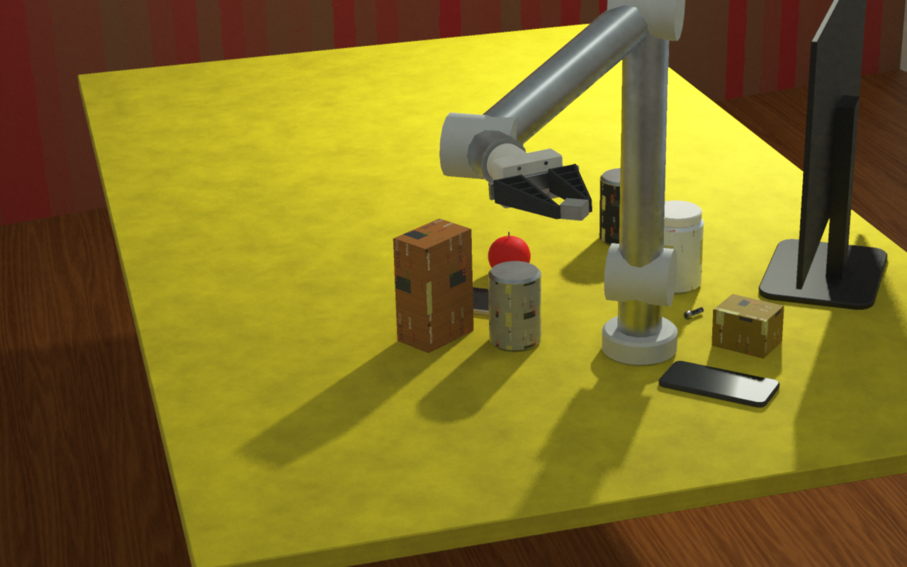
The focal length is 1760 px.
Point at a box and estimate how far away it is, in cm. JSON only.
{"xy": [747, 325], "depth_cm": 242.2}
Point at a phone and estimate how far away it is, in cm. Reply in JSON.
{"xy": [719, 383], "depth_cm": 234.6}
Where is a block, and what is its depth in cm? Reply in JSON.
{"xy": [574, 209], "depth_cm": 193.8}
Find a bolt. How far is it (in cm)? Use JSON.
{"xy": [692, 312], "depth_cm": 254.7}
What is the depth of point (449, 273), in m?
2.455
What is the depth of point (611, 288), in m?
2.391
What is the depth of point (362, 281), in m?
2.697
